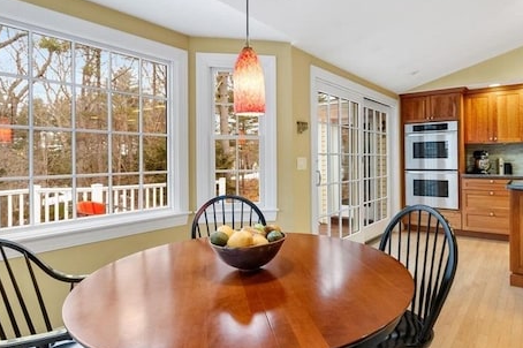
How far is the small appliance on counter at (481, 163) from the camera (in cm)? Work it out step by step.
Opposite edges: (481, 150), (481, 174)
True size ≈ 38.8 cm
Size in pixels = 174 - 150 = 24 px
Focal length ≈ 350 px
Distance from the camera = focal length · true size / size in pixels = 350 · 38.8 / 24 = 565.8 cm
